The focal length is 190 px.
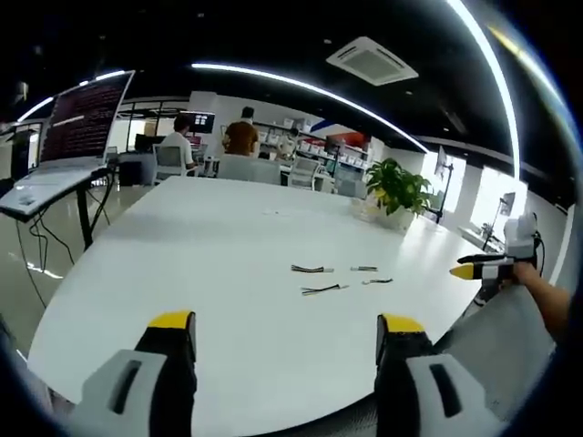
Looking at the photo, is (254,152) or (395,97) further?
(395,97)

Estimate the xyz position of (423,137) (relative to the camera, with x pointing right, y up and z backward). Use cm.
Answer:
(408.3, 270.7, -435.3)

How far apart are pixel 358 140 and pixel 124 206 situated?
6848 mm

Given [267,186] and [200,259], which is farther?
[267,186]

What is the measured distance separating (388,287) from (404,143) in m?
6.996

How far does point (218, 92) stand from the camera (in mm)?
4263

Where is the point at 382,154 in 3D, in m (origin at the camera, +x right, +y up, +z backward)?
(3.382, 2.636, -6.081)

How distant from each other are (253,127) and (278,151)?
6.297 ft

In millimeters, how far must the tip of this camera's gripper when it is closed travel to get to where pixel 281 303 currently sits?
161

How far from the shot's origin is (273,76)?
10.293 feet

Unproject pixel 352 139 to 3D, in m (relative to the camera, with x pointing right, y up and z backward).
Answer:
(2.215, 3.023, -5.957)

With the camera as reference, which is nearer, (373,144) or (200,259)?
(200,259)

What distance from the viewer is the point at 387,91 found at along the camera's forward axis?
9.372ft

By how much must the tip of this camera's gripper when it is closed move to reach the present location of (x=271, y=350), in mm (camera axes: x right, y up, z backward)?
(-18, -93, -64)

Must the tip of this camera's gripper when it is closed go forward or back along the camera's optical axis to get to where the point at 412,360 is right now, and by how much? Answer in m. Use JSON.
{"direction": "back", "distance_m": 0.071}

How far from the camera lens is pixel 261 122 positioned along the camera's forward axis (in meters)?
4.818

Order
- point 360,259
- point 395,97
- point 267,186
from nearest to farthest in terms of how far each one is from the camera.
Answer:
1. point 360,259
2. point 267,186
3. point 395,97

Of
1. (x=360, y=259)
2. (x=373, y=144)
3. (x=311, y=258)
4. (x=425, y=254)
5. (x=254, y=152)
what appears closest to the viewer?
(x=311, y=258)

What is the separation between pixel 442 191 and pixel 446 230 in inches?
25.47

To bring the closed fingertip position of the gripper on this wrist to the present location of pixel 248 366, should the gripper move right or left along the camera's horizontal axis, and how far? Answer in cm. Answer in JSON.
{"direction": "left", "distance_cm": 4.1}

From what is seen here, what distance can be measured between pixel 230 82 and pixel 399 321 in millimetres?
5648

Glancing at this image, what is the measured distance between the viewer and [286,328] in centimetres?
22.8

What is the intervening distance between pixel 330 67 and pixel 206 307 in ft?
13.233

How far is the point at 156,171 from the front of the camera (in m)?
1.908

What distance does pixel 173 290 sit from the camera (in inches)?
9.22

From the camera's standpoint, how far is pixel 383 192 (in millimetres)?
776

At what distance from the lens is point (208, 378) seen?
0.134m
